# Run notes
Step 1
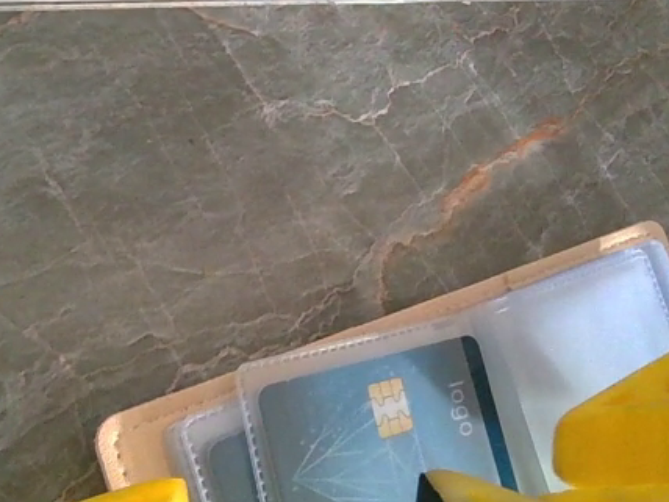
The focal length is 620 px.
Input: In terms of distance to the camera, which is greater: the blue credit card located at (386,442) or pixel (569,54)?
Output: Pixel (569,54)
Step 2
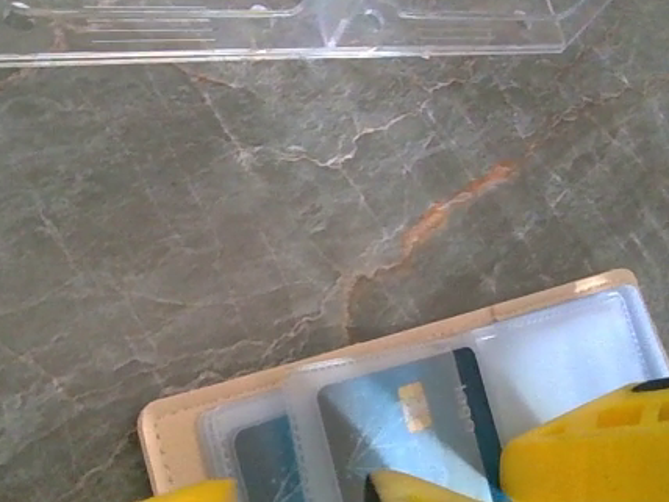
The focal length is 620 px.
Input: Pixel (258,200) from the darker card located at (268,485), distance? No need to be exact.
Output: 0.07 m
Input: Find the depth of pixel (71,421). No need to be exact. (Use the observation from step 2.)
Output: 0.12 m
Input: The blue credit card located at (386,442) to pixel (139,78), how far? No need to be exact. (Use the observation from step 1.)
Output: 0.09 m
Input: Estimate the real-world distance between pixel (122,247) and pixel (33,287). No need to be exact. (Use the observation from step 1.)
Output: 0.02 m
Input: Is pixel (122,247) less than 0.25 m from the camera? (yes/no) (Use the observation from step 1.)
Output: Yes
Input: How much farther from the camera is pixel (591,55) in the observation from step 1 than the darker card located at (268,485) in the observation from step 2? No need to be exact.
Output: 0.07 m
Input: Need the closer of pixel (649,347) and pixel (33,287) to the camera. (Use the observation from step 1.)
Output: Pixel (33,287)
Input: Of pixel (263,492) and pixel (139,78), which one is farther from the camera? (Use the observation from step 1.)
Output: Pixel (139,78)
